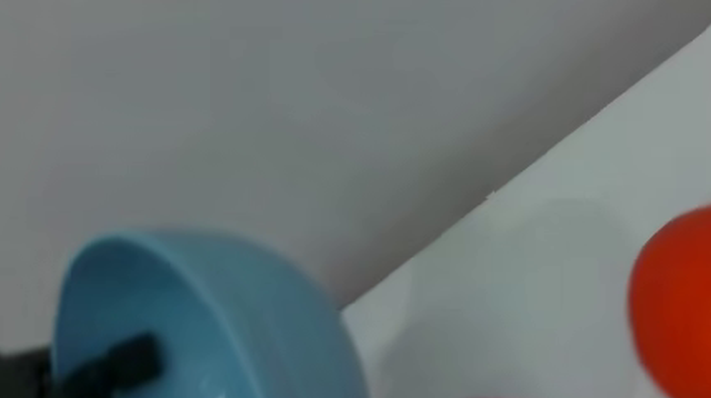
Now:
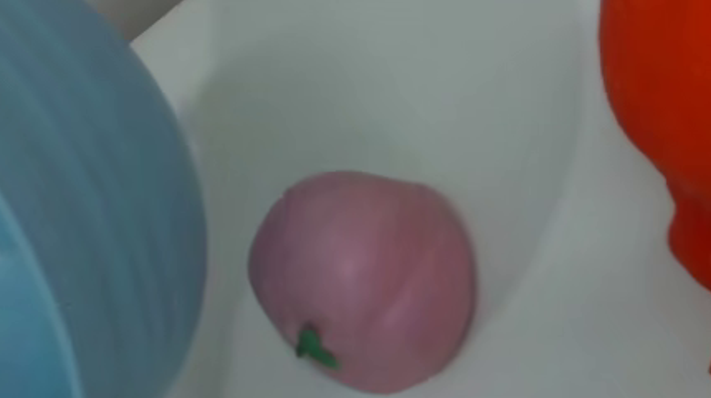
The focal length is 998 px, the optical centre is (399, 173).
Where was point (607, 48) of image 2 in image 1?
[628, 317]
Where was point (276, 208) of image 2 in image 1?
out of view
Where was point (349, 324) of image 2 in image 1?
out of view
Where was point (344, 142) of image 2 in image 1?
[492, 383]
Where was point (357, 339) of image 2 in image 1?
out of view
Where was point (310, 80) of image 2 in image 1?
[471, 335]
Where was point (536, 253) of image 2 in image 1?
out of view
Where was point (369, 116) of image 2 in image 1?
[510, 363]
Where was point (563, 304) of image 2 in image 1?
out of view
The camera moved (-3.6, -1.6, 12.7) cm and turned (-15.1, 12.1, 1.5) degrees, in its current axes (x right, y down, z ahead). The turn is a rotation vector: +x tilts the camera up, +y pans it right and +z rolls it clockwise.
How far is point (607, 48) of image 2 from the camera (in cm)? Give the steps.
Match in image 1: (628, 317)
Lens distortion: small
Corrected for the turn = (628, 317) rotated by (15.1, -12.1, -1.5) degrees = (412, 48)
Disparity in x = 412 − 607 = -195 px
Pixels from centre = 412 − 399 = 13 px
Depth = (focal length × move right − pixels from centre × move ahead) / disparity = (998 × (-3.6) − 13 × 12.7) / (-195) = (-3592.8 − 165.1) / (-195) = -3757.9 / (-195) = 19.3 cm
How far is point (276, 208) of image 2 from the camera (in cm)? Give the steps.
Match in image 1: out of view, so can't triangulate
Depth ≈ 27.7 cm
